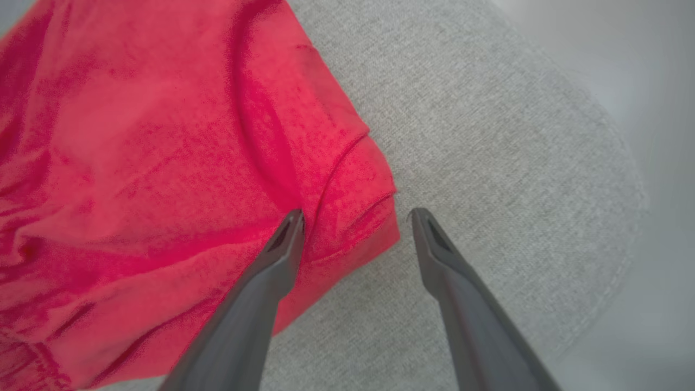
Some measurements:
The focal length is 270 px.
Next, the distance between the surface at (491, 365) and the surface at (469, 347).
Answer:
Approx. 0.6 cm.
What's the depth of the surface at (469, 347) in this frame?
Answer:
Approx. 6.1 cm.
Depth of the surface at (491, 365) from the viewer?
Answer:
Approx. 5.6 cm.
